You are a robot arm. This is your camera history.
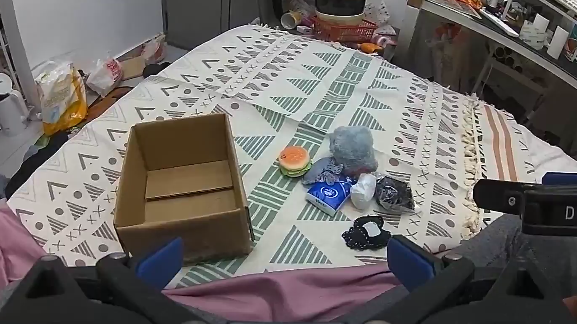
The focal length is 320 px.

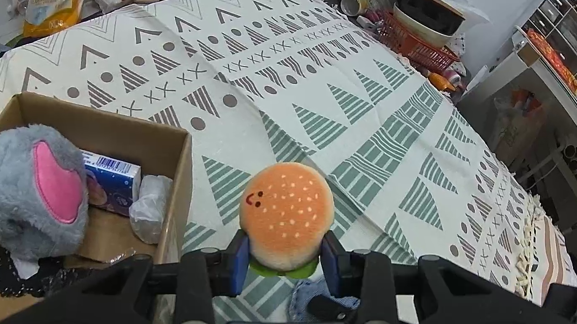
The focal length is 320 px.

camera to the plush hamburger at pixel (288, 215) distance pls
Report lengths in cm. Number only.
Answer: 13.4
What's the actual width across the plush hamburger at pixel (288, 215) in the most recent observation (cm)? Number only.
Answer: 4.2
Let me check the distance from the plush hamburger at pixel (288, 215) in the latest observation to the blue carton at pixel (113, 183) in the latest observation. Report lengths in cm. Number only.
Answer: 14.5
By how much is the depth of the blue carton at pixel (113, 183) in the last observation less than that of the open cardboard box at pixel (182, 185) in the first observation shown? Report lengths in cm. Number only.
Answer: 26.4
